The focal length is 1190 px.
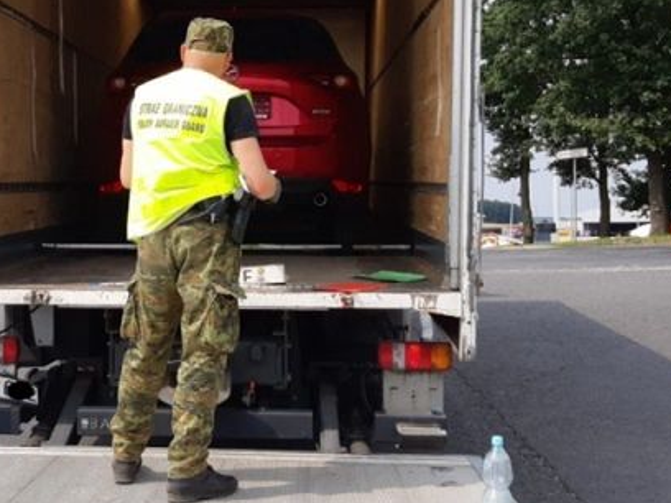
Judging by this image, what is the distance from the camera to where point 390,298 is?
16.0 ft

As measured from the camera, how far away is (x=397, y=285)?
5.48 m

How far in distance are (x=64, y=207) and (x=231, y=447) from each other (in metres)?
3.25

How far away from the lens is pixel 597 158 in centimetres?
4604

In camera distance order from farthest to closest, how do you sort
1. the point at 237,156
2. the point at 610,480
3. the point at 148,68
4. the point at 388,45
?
1. the point at 388,45
2. the point at 148,68
3. the point at 610,480
4. the point at 237,156

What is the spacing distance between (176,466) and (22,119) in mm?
3373

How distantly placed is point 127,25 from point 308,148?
3419 mm

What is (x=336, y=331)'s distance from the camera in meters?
5.64

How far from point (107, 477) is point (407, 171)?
3973 millimetres

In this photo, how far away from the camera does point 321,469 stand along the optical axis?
470 cm

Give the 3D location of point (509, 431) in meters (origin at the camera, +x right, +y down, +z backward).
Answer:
(1.11, 1.16, -7.82)

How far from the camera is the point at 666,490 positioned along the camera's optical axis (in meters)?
6.35

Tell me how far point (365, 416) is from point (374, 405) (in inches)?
2.6

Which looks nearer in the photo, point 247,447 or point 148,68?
point 247,447

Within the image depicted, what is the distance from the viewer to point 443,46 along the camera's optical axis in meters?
6.17

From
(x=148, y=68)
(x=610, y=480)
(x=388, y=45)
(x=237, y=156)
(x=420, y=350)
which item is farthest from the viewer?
(x=388, y=45)

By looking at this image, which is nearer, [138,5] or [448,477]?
[448,477]

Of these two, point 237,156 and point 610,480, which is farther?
point 610,480

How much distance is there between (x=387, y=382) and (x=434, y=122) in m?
1.86

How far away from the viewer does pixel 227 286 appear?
172 inches

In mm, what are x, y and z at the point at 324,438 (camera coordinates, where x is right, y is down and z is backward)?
(-49, 813, -5220)

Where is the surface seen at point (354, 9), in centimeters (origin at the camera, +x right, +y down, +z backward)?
(18, -233, -1143)

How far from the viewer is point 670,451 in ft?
23.8
